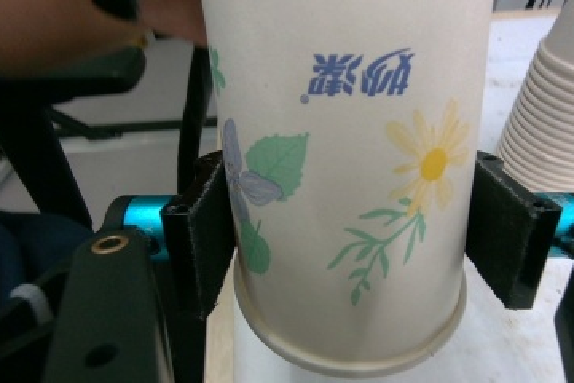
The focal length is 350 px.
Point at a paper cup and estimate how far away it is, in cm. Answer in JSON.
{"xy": [348, 77], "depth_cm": 6.2}
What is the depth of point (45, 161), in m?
0.40
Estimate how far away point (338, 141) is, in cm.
6.7
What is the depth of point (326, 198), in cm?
7.2
